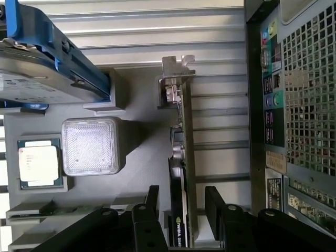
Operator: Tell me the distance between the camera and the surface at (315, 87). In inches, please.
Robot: 5.8
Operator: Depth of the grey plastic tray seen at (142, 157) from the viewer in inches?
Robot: 9.4
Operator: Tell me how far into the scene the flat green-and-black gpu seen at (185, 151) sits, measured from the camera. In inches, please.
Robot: 6.5
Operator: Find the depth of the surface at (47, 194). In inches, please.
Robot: 9.4
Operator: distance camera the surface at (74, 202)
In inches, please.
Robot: 9.4
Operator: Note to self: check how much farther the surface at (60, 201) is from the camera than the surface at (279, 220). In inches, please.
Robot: 5.5
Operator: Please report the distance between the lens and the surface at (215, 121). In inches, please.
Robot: 9.6
